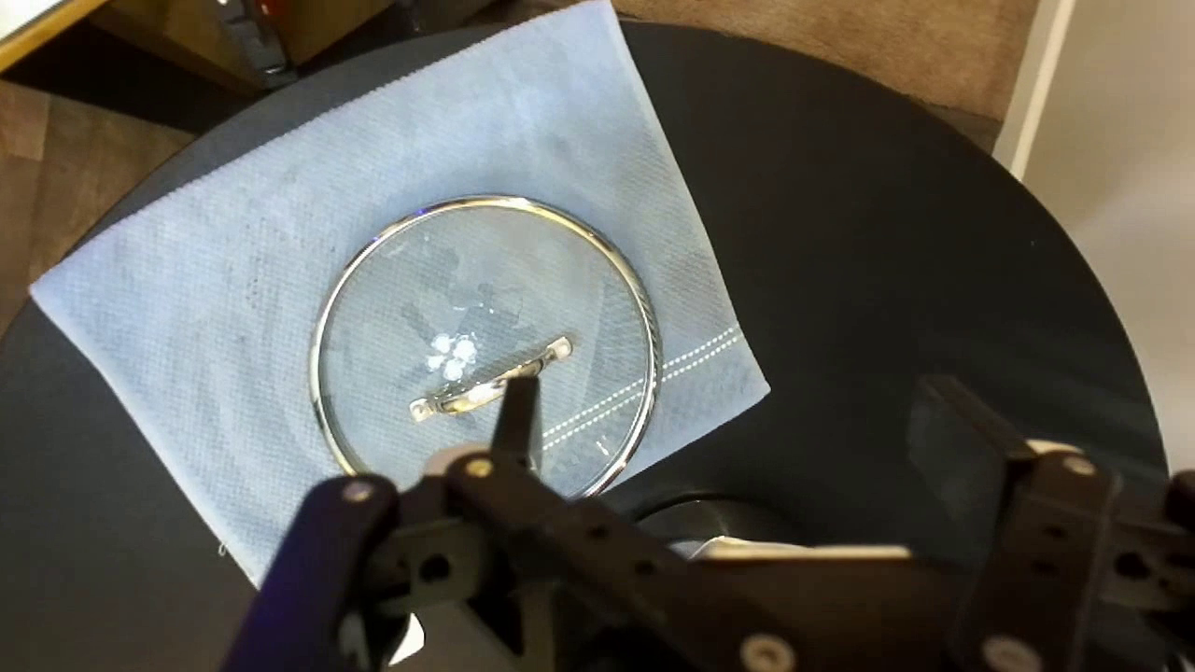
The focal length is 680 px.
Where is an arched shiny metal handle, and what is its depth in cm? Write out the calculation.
Pixel: (458, 402)
Opposite edges: (412, 418), (571, 350)
Span in pixels = √((571 - 412)² + (418 - 350)²) = 173 px
Real span ≈ 12.8 cm
Depth = focal length × real span / span in pixels = 680 × 12.8 / 173 = 50.3 cm
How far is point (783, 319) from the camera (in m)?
0.545
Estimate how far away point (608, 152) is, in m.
0.505
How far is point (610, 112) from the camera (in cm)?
50.1
